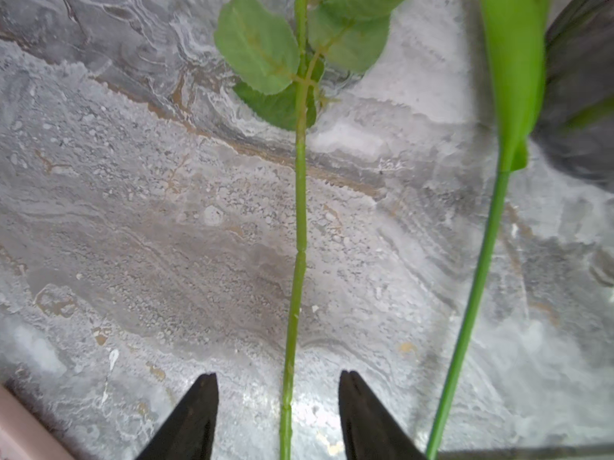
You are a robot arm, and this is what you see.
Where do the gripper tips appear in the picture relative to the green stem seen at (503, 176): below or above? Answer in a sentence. The gripper tips appear below the green stem seen at (503, 176) in the picture.
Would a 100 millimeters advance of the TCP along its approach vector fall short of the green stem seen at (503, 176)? No
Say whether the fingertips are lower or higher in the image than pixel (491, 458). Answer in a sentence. In the image, the fingertips appear higher than pixel (491, 458).
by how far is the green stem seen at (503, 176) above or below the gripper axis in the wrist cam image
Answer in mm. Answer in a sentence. The green stem seen at (503, 176) is 57 millimeters up.
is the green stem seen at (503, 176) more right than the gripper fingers Yes
